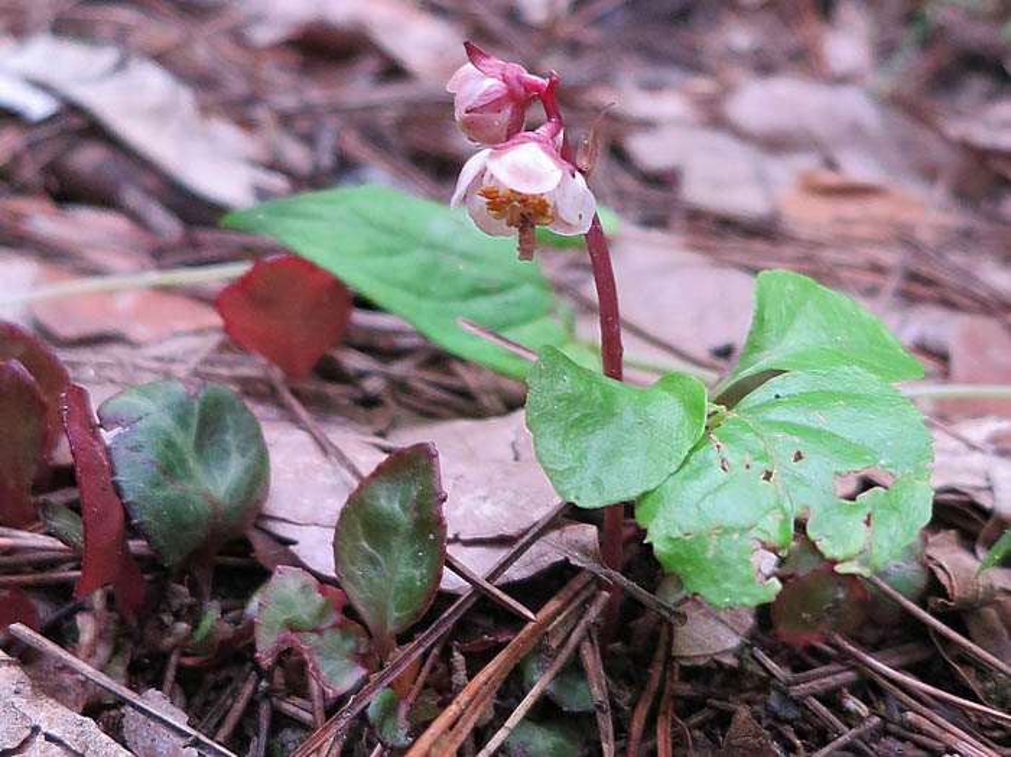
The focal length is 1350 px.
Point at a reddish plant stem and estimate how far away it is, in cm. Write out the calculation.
Pixel: (605, 353)
Edge pixels: (553, 75), (605, 643)
Size in pixels = sqrt((605 - 553)^2 + (643 - 75)^2) = 570 px
Physical size ≈ 5.2 cm
Depth = focal length * physical size / size in pixels = 1350 * 5.2 / 570 = 12.3 cm
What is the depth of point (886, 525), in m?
0.109
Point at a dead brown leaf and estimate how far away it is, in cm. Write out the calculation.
Pixel: (467, 478)
Edge pixels: (270, 481), (594, 530)
Size in pixels = sqrt((594 - 270)^2 + (530 - 481)^2) = 328 px
Physical size ≈ 3.3 cm
Depth = focal length * physical size / size in pixels = 1350 * 3.3 / 328 = 13.6 cm
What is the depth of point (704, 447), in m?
0.116
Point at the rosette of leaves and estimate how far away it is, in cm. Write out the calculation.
Pixel: (750, 445)
Edge pixels: (542, 460), (929, 434)
Size in pixels = sqrt((929 - 542)^2 + (460 - 434)^2) = 388 px
Physical size ≈ 3.3 cm
Depth = focal length * physical size / size in pixels = 1350 * 3.3 / 388 = 11.5 cm
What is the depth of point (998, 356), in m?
0.185
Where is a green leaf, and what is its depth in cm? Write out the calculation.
Pixel: (421, 267)
Edge pixels: (233, 213), (568, 334)
Size in pixels = sqrt((568 - 233)^2 + (334 - 213)^2) = 356 px
Physical size ≈ 4.1 cm
Depth = focal length * physical size / size in pixels = 1350 * 4.1 / 356 = 15.5 cm
